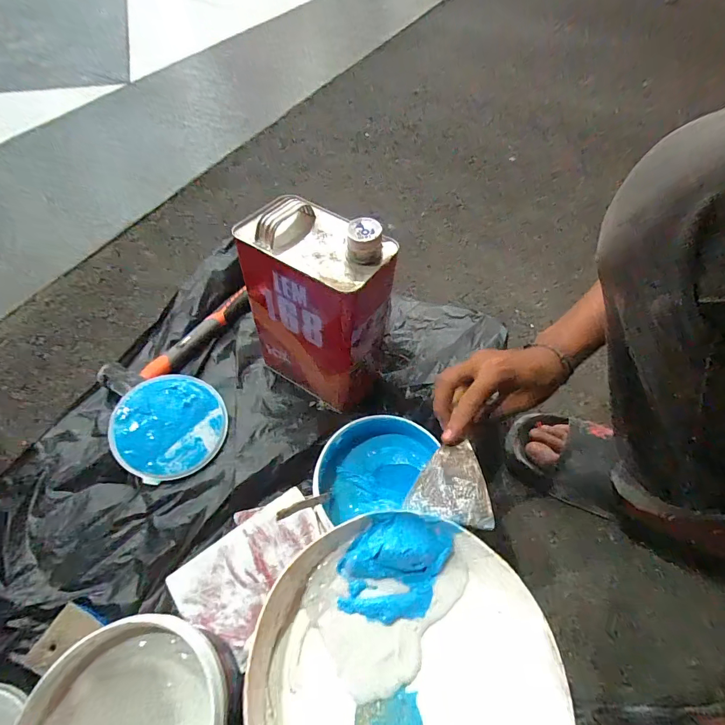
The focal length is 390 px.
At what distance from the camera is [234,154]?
2.954ft

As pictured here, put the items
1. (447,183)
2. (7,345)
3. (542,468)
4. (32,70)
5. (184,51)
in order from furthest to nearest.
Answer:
1. (184,51)
2. (32,70)
3. (447,183)
4. (7,345)
5. (542,468)

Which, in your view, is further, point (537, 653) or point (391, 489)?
point (391, 489)

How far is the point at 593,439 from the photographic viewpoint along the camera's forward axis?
514 millimetres

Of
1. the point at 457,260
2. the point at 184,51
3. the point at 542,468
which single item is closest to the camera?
the point at 542,468

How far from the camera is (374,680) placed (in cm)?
27.1

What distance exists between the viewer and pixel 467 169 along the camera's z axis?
3.265 feet

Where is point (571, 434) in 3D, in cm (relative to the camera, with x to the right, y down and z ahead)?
(29.0, 10.0, 53.6)

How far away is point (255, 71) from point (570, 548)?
1.465 metres

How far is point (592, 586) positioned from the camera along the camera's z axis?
1.563ft

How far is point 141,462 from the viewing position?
49.2 centimetres

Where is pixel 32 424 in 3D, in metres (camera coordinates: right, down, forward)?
(-0.452, 0.085, 0.527)

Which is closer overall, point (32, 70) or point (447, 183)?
point (447, 183)

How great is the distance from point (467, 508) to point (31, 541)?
1.642 feet

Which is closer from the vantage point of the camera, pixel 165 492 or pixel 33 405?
pixel 165 492

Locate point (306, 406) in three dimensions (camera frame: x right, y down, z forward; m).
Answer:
(-0.082, 0.064, 0.564)

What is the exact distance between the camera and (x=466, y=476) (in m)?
0.345

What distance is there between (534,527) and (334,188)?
0.795 meters

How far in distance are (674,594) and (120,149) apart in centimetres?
128.1

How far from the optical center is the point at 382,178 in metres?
0.921

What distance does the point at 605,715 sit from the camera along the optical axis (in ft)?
1.270

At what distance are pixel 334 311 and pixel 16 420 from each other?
0.478m

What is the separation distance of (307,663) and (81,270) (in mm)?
742
